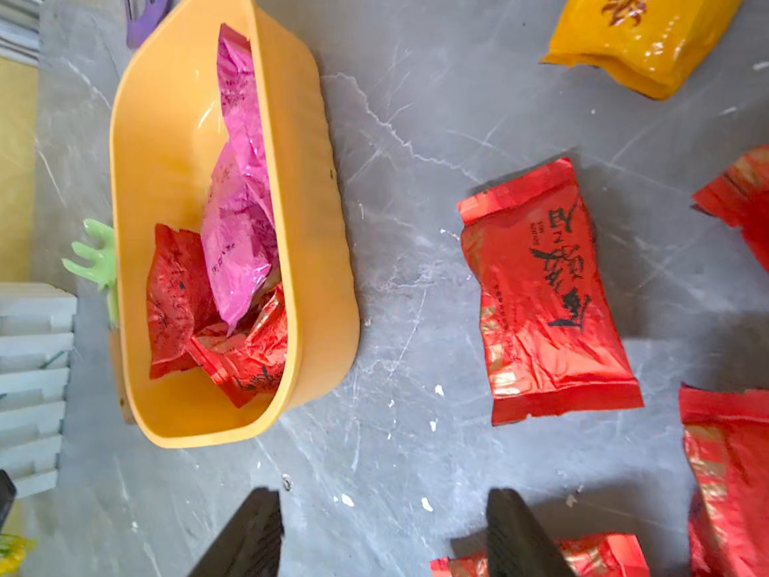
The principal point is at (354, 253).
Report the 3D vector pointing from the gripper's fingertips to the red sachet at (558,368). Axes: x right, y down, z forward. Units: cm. (7.0, -1.1, 7.6)
